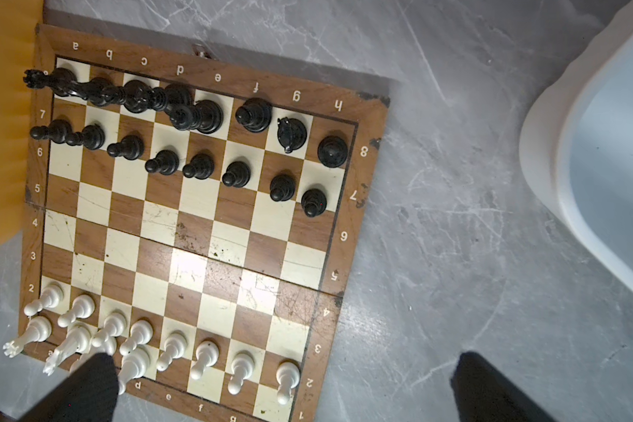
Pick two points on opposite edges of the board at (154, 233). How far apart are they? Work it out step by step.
Real size ≈ 23.7 cm
Edges: (27, 205), (347, 277)
Size in pixels = sqrt((347 - 27)^2 + (277 - 205)^2) = 328 px
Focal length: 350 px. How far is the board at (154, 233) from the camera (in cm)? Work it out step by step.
Depth = focal length * real size / size in pixels = 350 * 23.7 / 328 = 25.3 cm
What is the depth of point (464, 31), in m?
0.203
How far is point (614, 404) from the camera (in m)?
0.217
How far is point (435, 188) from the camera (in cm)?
21.8
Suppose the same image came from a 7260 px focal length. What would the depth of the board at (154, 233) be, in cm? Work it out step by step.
Depth = focal length * real size / size in pixels = 7260 * 23.7 / 328 = 524.6 cm
